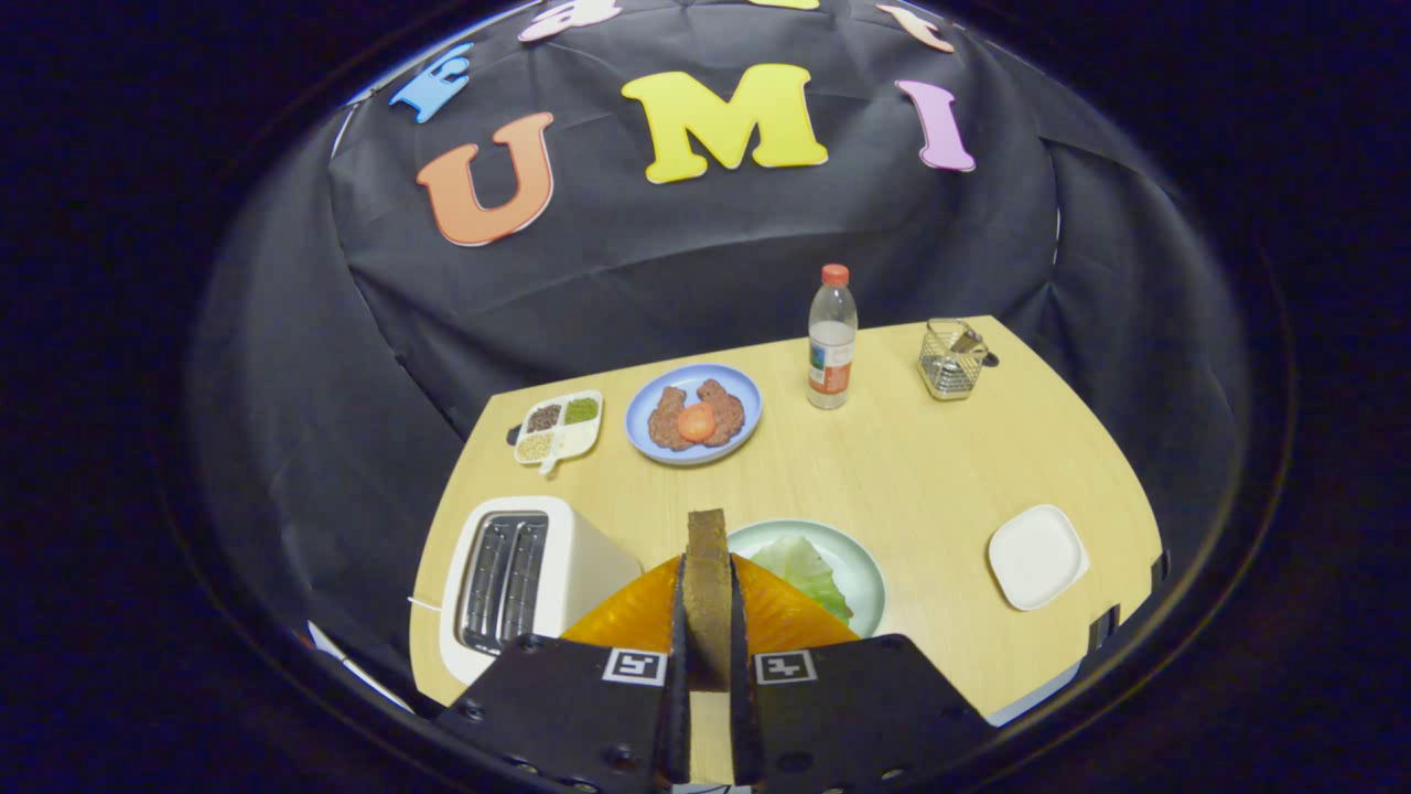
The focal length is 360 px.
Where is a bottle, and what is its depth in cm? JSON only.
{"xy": [835, 310], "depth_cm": 39.9}
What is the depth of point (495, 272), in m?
0.59
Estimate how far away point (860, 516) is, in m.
0.37
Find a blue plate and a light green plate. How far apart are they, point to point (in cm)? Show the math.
Blue plate: pixel (698, 373), depth: about 60.0 cm
Light green plate: pixel (844, 555), depth: about 31.8 cm
Gap across the image: about 28.9 cm
Depth gap = 60.0 - 31.8 = 28.2 cm
Total distance = sqrt(gap across the image^2 + depth gap^2) = sqrt(28.9^2 + 28.2^2) = 40.4 cm
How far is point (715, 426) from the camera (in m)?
0.50
